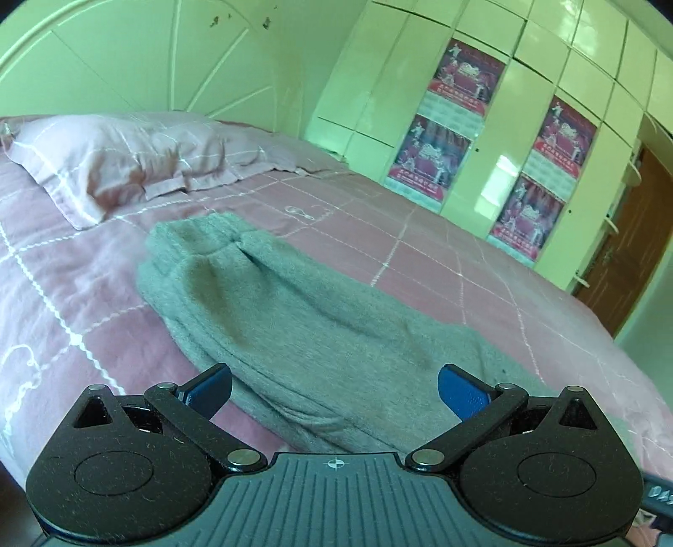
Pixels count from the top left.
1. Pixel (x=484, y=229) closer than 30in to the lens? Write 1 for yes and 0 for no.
0
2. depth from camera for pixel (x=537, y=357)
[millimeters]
Approx. 451mm
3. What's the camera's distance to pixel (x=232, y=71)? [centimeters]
Approx. 86.1cm
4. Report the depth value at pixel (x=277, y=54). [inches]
Approx. 40.0in
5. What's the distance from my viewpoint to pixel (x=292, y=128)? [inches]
Approx. 60.5in
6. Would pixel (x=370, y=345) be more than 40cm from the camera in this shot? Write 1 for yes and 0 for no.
0
